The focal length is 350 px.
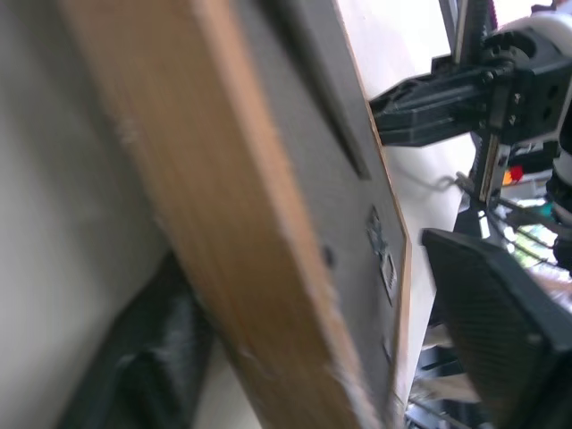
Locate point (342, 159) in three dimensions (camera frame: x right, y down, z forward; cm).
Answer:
(1.7, -1.7, 10.6)

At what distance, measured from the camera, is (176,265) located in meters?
0.071

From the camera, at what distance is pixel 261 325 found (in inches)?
2.36

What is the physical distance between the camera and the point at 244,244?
56 millimetres

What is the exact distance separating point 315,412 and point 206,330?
2.5 centimetres

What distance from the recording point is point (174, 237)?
0.060 meters

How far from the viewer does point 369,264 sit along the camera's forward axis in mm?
108

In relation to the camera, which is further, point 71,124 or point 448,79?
point 448,79

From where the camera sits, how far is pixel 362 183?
120 mm

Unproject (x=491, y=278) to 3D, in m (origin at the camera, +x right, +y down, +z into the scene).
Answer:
(0.040, 0.012, 0.068)

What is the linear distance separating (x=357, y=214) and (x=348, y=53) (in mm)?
64

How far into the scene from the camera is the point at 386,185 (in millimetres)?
139

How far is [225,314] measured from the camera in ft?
0.204

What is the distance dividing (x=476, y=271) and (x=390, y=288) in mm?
51

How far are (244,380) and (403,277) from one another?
0.092m

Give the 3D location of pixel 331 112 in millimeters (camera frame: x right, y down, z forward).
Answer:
(13, -31, 104)

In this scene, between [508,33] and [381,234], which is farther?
[508,33]

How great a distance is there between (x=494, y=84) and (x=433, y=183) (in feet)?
0.386

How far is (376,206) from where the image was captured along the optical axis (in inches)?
5.02

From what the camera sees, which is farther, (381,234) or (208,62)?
(381,234)

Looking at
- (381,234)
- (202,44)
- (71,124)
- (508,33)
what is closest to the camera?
(202,44)

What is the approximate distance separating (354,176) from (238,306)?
68mm

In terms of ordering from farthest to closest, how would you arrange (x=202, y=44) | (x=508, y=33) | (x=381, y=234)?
1. (x=508, y=33)
2. (x=381, y=234)
3. (x=202, y=44)
